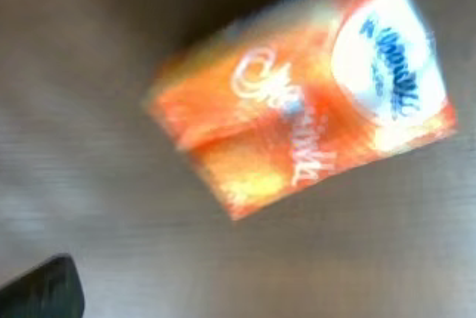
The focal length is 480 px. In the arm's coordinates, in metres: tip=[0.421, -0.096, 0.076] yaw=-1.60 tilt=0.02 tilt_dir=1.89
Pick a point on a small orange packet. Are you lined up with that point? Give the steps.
Small orange packet: pixel (302, 98)
Going straight down, the gripper lands at: (306, 150)
Offset right in the image ≈ -0.001 m
Offset up in the image ≈ 0.016 m
Image right, in the arm's axes = (cos(yaw), sin(yaw)) = (cos(-1.60), sin(-1.60)) = (-0.029, -1.000)
Image up, in the arm's axes = (-sin(yaw), cos(yaw)) = (1.000, -0.029)
Move = offset right · image right + offset up · image up = -0.001 · (-0.029, -1.000) + 0.016 · (1.000, -0.029) = (0.016, 0.001) m
Target = tip + move = (0.421, -0.096) + (0.016, 0.001) = (0.437, -0.095) m
Distance to move = √(0.016² + 0.001²) = 0.016 m
Lined up (within 0.02 m)? 0.016 < 0.02, so yes
